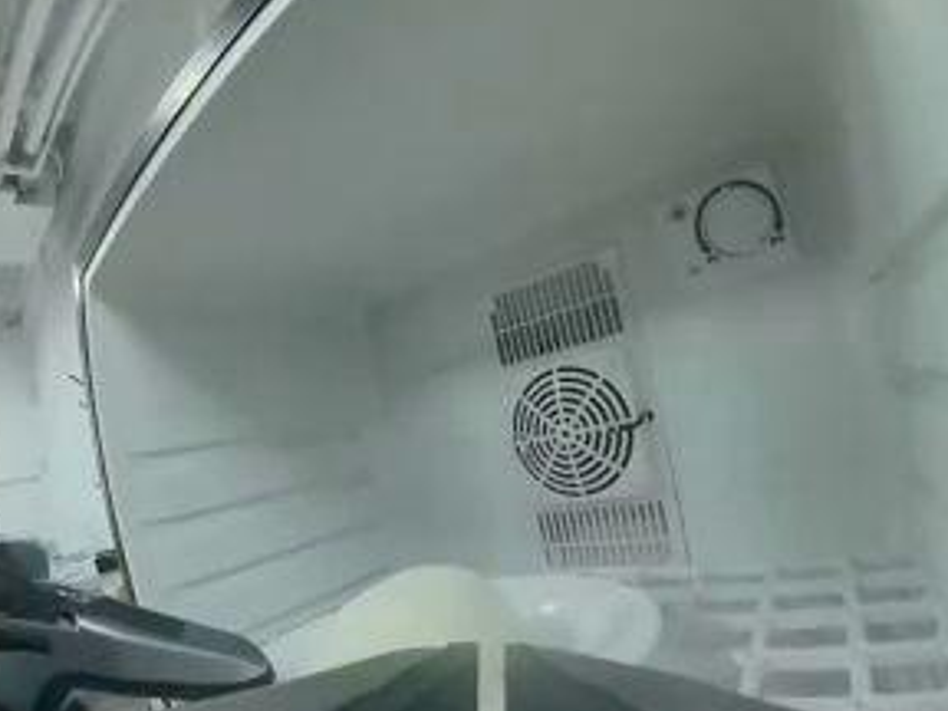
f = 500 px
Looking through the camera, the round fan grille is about 11.3 inches away.
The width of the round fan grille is 3.1 inches.
